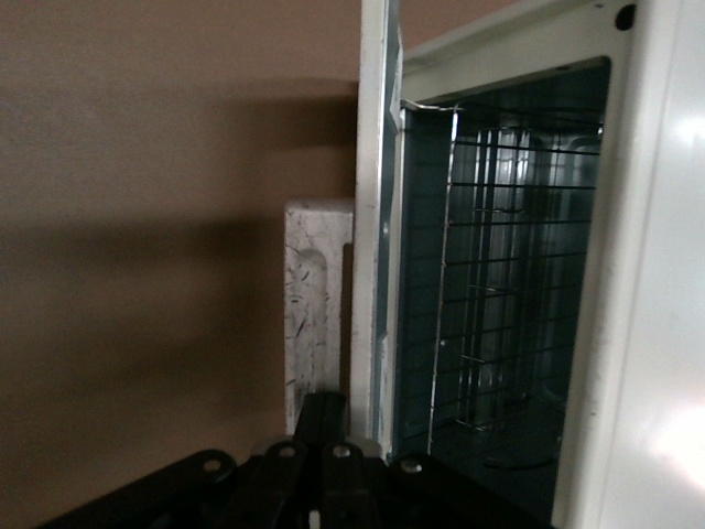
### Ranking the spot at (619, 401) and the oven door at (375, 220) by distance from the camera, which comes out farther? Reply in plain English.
The spot at (619, 401) is further.

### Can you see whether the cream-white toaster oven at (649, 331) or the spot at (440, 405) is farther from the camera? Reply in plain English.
It's the spot at (440, 405).

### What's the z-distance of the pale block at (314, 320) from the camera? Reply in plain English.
That's 15.5 centimeters.

